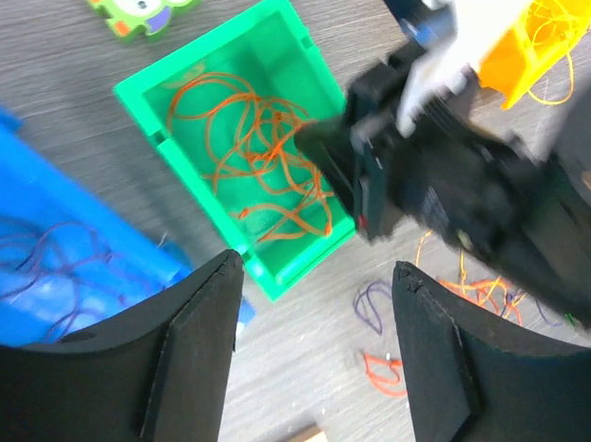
Input: Need to move the gripper away from the blue bin seen at (38, 266) — which way sideways should it go?
Output: Right.
Input: To get to the green bin seen at (258, 48), must the blue bin seen at (38, 266) move right or left in the picture?
Output: Right.
Input: Within the camera frame, is the green bin seen at (258, 48) situated up or down from the blue bin seen at (38, 266)?
Output: Up.
Input: fingertips short of the green bin seen at (258, 48) after moving the gripper 4 inches forward? Reply YES or NO.
Output: YES.
